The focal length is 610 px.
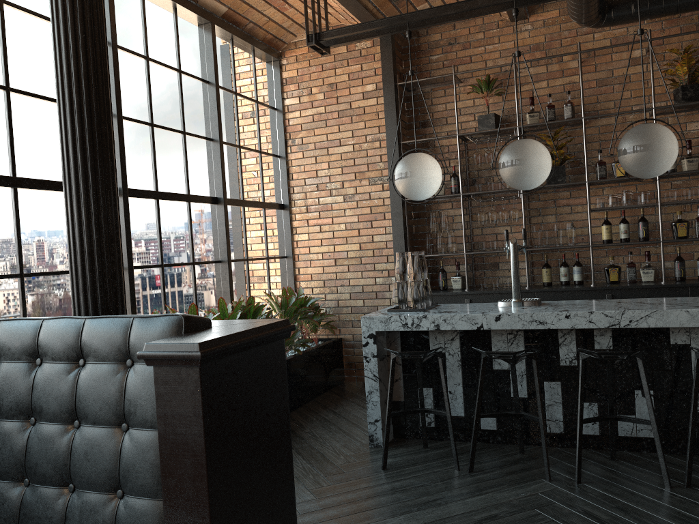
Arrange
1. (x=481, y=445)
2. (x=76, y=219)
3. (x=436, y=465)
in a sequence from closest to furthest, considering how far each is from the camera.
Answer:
(x=76, y=219)
(x=436, y=465)
(x=481, y=445)

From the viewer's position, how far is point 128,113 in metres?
4.39

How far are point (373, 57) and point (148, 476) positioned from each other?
5228mm

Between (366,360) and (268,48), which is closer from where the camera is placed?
(366,360)

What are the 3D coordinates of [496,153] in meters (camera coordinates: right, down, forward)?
(1.39, -1.03, 5.71)

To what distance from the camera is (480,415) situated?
12.0 ft

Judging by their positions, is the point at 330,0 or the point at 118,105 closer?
the point at 118,105

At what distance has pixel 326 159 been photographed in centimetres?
629

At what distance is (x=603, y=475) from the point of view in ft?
11.1

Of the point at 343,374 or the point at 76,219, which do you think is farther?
the point at 343,374

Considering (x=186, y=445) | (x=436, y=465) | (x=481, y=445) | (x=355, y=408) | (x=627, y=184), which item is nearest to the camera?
(x=186, y=445)

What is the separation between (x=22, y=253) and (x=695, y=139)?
5.41 metres

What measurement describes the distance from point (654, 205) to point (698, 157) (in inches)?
22.1

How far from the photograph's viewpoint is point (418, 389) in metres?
4.21

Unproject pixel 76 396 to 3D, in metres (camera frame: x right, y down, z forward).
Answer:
(-0.78, 0.38, 1.74)

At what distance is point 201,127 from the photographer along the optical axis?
5.20 m

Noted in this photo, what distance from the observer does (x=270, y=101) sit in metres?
6.36

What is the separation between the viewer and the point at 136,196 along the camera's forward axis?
173 inches

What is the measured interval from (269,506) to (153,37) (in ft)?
13.3

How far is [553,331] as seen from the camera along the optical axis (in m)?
3.86

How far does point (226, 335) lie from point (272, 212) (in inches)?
189

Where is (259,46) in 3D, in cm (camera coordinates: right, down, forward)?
(-90, -215, 604)

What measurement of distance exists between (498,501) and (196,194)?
11.0 ft
